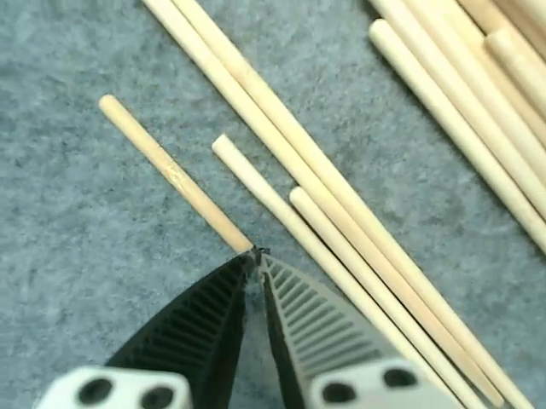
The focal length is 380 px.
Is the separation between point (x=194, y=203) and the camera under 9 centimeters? No.
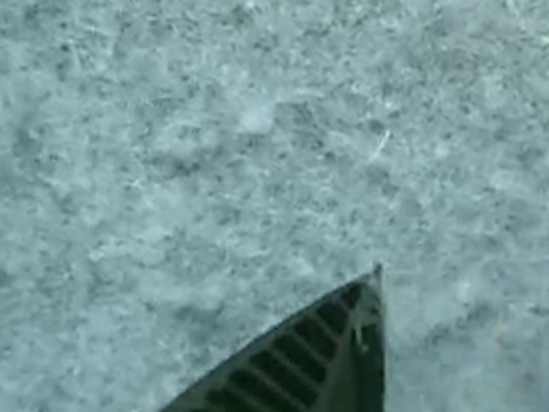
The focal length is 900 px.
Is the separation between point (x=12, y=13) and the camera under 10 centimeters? No.
